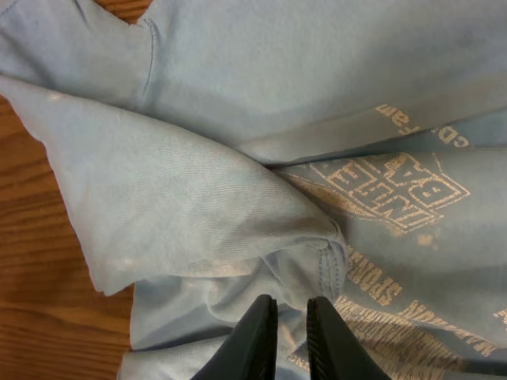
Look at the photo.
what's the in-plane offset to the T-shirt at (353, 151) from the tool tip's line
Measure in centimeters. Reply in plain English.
Slide 2.7 cm right and 2.3 cm up.
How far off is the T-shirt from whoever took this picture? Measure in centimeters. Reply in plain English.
Approximately 15.2 cm.
